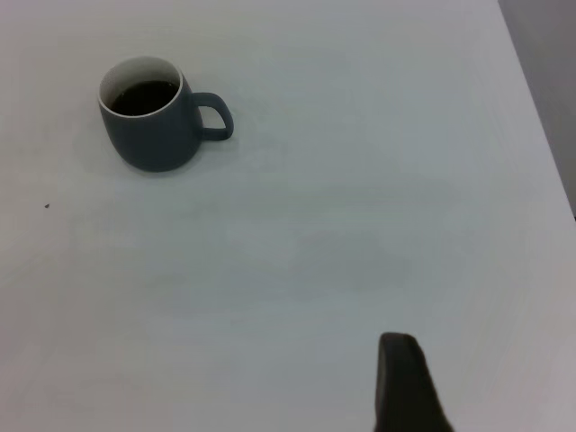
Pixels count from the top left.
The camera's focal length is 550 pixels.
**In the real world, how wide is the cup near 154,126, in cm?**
9.4 centimeters

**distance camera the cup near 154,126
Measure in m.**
It's roughly 0.521 meters from the lens.

